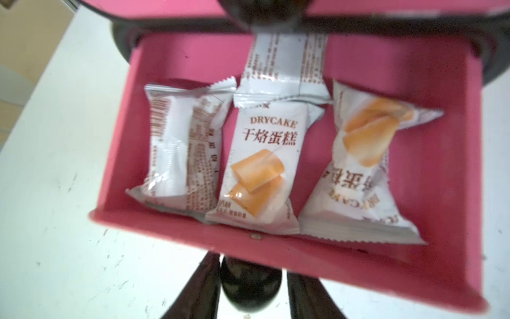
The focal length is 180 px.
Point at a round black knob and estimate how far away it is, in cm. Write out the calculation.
Position in the image: (248, 292)
Opposite edges: (220, 280), (276, 294)
Span in pixels = √((276 − 220)² + (294 − 280)²) = 58 px
Physical span ≈ 2.5 cm
Depth = focal length × physical span / span in pixels = 180 × 2.5 / 58 = 7.8 cm
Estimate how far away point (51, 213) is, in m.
0.210
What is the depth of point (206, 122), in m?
0.118
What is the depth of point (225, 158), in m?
0.129
